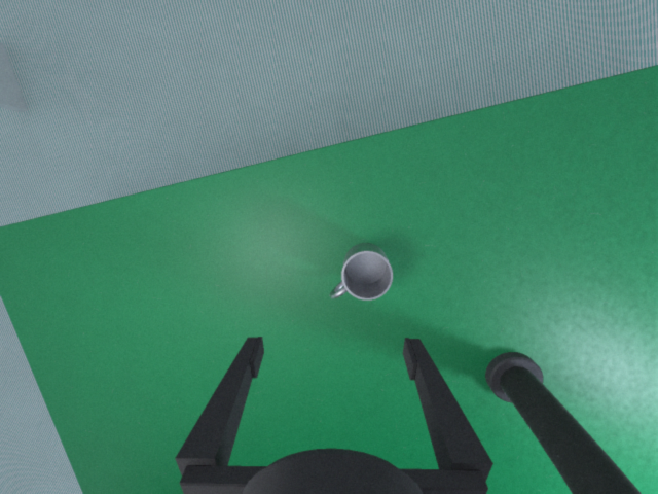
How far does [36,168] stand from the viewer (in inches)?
58.16

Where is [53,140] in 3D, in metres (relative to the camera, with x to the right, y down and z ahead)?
(-1.343, -0.520, 1.443)

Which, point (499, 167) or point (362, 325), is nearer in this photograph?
point (499, 167)

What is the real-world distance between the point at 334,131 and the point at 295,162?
0.900m

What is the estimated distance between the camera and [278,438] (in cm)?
60.6

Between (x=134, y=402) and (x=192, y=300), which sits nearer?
(x=192, y=300)

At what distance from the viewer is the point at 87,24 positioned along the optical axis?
133.0 cm

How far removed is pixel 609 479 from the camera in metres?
0.300

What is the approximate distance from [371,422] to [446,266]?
13.40 inches

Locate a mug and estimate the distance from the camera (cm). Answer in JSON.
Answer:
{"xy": [364, 273], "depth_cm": 52.3}

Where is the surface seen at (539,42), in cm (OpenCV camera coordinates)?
(84.5, -82.0, 118.7)

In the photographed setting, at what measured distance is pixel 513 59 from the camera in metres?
1.206

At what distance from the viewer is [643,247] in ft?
1.568

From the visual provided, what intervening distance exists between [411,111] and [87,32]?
59.06 inches

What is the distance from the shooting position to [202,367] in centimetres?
59.2

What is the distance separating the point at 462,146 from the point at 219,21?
1.336 m

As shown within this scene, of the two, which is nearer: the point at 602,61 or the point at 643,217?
the point at 643,217

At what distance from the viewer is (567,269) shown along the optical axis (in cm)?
49.4
